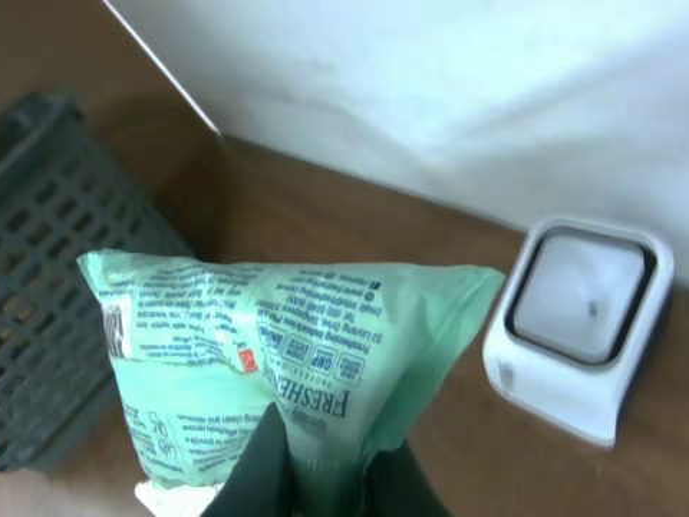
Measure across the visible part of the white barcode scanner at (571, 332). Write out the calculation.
Real span ~ 14.0 cm
Opposite edges: (540, 415), (613, 223)
Span in pixels = sqrt((613 - 540)**2 + (415 - 223)**2) = 205 px
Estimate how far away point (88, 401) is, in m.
0.568
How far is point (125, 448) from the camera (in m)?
0.526
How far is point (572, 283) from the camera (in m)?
0.297
